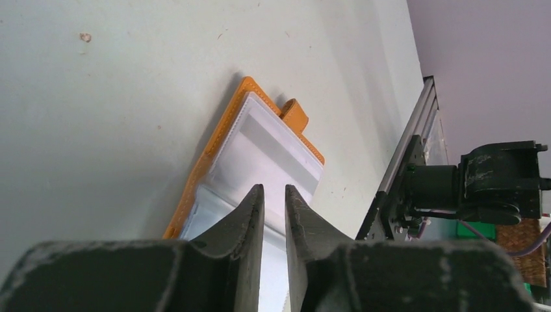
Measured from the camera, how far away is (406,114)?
450mm

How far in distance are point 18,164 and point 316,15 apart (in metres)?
0.241

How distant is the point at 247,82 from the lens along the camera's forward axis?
0.571ft

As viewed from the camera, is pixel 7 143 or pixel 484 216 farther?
pixel 484 216

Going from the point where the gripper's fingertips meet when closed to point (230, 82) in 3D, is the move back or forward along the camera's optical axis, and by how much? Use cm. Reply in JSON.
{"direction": "forward", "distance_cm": 2.4}

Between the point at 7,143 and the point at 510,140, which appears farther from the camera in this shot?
the point at 510,140

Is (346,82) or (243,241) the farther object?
(346,82)

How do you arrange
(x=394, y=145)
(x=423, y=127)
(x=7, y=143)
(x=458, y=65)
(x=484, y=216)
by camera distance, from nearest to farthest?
(x=7, y=143) < (x=484, y=216) < (x=394, y=145) < (x=423, y=127) < (x=458, y=65)

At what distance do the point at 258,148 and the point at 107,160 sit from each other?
8.3 cm

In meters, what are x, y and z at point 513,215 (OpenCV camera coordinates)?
(0.262, 0.064, 0.306)

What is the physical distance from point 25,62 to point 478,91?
71.5cm

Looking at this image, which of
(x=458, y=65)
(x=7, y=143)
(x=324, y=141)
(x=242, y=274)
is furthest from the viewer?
(x=458, y=65)

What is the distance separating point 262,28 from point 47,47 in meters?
0.130

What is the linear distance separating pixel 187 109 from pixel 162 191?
4.5 centimetres

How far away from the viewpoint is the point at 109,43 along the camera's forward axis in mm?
122

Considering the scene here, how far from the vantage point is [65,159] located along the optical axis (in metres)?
0.108

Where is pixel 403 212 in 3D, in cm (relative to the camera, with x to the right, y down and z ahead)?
(17.0, 7.4, 37.1)

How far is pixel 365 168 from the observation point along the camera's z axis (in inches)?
12.62

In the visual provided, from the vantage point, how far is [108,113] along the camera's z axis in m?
0.121

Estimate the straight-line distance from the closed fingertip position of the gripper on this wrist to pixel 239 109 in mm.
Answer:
52

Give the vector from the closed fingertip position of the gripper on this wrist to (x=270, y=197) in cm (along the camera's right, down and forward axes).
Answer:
(-0.3, 0.9, 3.6)

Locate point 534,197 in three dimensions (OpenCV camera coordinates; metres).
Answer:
(0.271, 0.043, 0.292)

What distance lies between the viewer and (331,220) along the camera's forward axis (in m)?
0.257

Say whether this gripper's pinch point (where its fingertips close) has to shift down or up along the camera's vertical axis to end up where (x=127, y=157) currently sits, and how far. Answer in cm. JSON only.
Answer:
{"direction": "up", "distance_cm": 1.8}

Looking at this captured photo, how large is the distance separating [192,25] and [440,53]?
59.3 centimetres

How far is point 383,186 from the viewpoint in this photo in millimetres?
360

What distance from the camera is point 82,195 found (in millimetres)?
112
